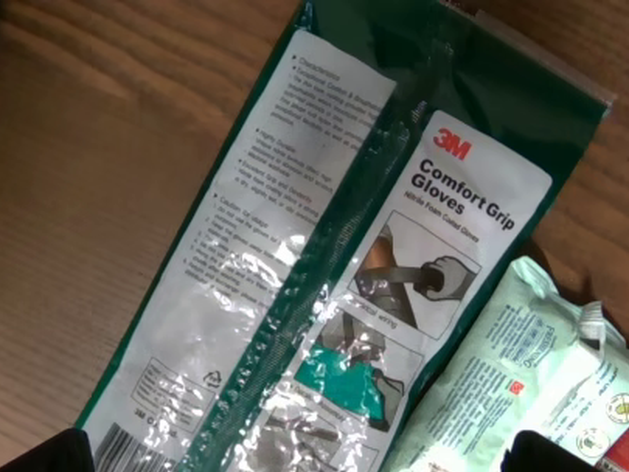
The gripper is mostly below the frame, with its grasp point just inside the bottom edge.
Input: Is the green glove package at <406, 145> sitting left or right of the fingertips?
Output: Right.
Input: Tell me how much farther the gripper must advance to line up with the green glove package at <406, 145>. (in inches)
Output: ~5.7 in.
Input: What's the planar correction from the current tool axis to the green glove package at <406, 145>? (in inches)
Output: Right: 1.9 in and up: 1.2 in.
